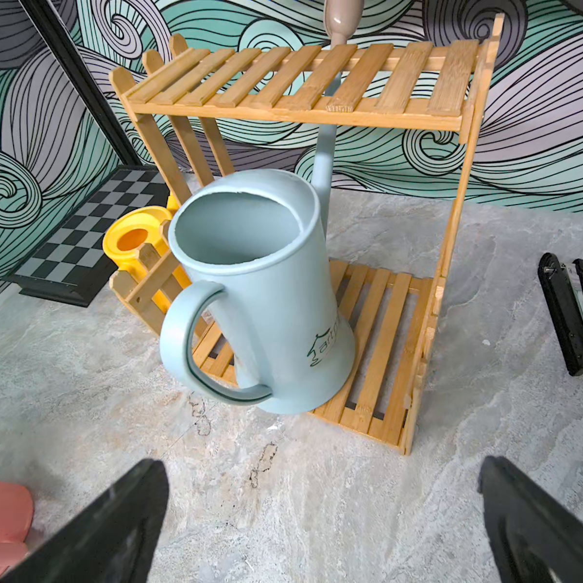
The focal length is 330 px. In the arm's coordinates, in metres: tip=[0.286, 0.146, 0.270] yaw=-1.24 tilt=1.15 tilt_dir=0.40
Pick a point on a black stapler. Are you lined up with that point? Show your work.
Black stapler: at (581, 322)
Going straight down, the gripper lands at: (359, 542)
Error right in the image ≈ 0.264 m
Error up in the image ≈ 0.187 m
Image right, in the arm's axes = (cos(yaw), sin(yaw)) = (cos(-1.24), sin(-1.24)) = (0.325, -0.946)
Image up, in the arm's axes = (-sin(yaw), cos(yaw)) = (0.946, 0.325)
Move = error right * image right + error up * image up = 0.264 * (0.325, -0.946) + 0.187 * (0.946, 0.325) = (0.263, -0.189) m
Target = tip + move = (0.286, 0.146) + (0.263, -0.189) = (0.549, -0.043) m
Distance to move = sqrt(0.263^2 + (-0.189)^2) = 0.324 m
Lined up (within 0.02 m)? 0.324 >= 0.02, so no
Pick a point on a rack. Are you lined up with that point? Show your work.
Rack: at (186, 88)
Going straight down, the gripper lands at: (359, 542)
Error right in the image ≈ -0.116 m
Error up in the image ≈ 0.281 m
Image right, in the arm's axes = (cos(yaw), sin(yaw)) = (cos(-1.24), sin(-1.24)) = (0.325, -0.946)
Image up, in the arm's axes = (-sin(yaw), cos(yaw)) = (0.946, 0.325)
Move = error right * image right + error up * image up = -0.116 * (0.325, -0.946) + 0.281 * (0.946, 0.325) = (0.228, 0.201) m
Target = tip + move = (0.286, 0.146) + (0.228, 0.201) = (0.514, 0.347) m
Distance to move = sqrt(0.228^2 + 0.201^2) = 0.304 m
Lined up (within 0.02 m)? 0.304 >= 0.02, so no
